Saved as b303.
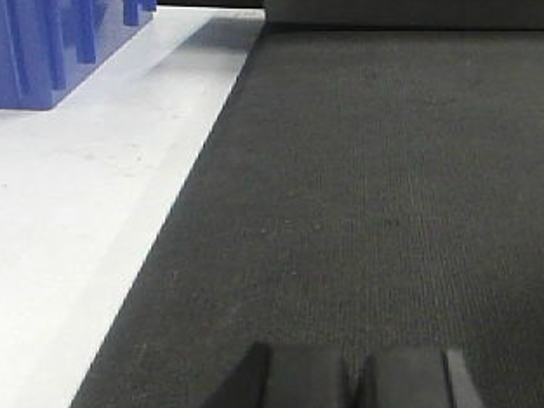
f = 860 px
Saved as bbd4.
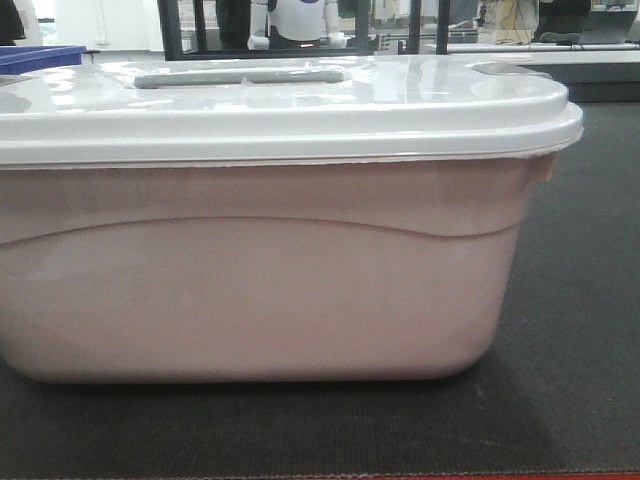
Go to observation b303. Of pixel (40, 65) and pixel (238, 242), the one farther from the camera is pixel (40, 65).
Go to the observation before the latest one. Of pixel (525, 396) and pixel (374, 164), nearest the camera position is pixel (525, 396).
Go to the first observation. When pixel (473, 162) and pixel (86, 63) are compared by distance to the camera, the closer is pixel (473, 162).
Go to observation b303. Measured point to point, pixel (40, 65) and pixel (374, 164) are 0.32m apart.
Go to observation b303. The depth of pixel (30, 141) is 0.71m.
